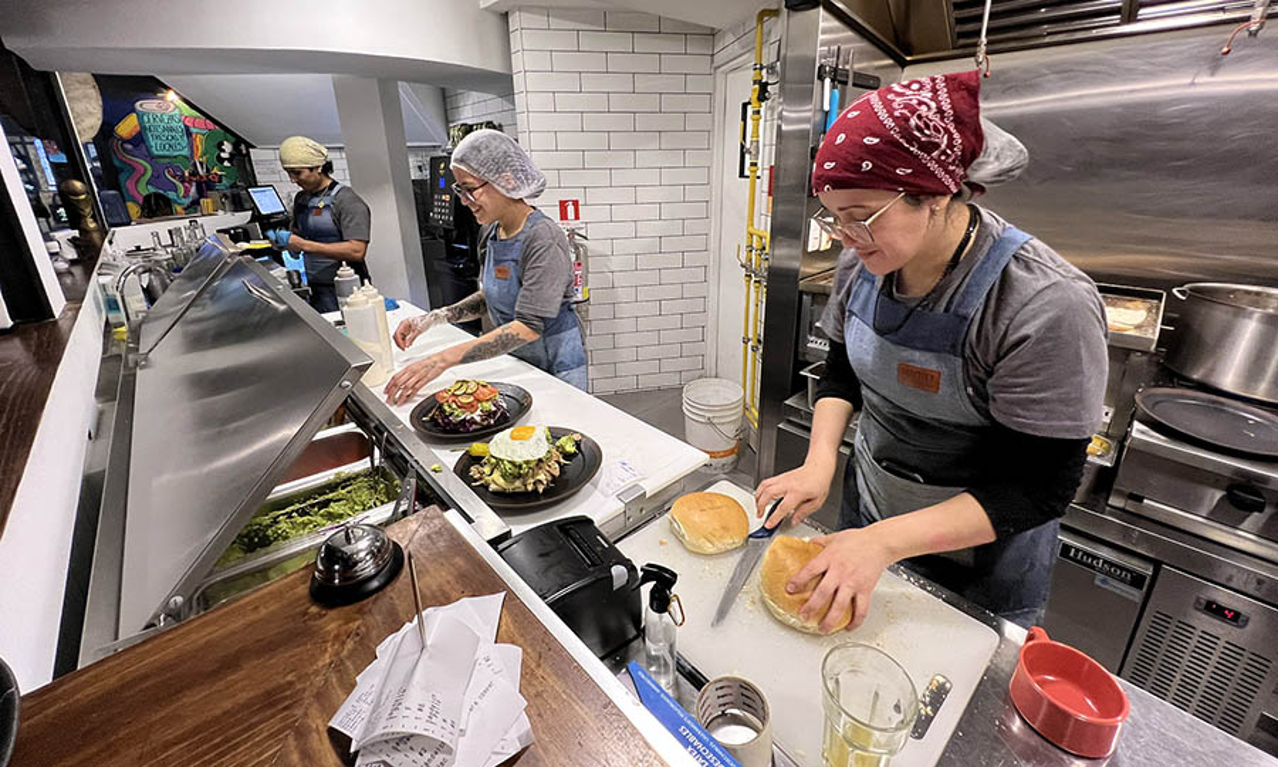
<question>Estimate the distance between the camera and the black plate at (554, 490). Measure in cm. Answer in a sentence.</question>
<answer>It's roughly 108.3 cm from the lens.</answer>
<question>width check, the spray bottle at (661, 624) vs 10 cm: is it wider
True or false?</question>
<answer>false</answer>
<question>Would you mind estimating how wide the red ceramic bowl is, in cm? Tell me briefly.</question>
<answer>Around 9.7 cm across.</answer>
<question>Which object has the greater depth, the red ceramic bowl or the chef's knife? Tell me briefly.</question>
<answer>Farther: the chef's knife</answer>
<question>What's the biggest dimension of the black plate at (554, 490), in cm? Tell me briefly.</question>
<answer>22.3 cm.</answer>
